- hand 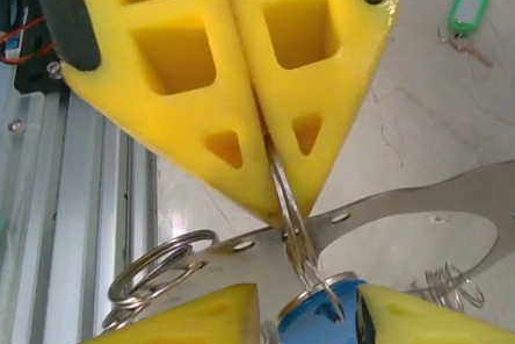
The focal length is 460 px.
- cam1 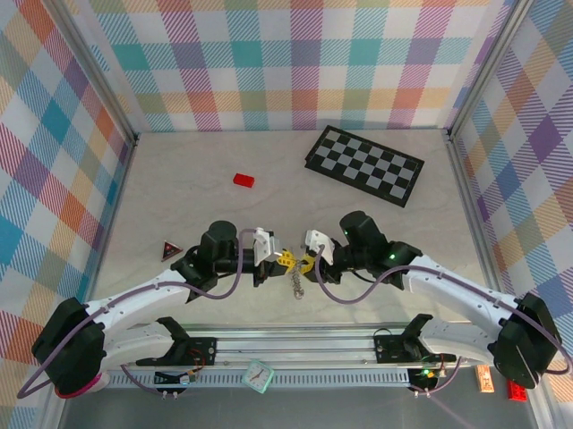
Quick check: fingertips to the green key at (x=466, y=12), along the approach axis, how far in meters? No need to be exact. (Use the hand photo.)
0.27 m from the fingertips.
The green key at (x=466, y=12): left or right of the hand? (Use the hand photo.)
Should be right.
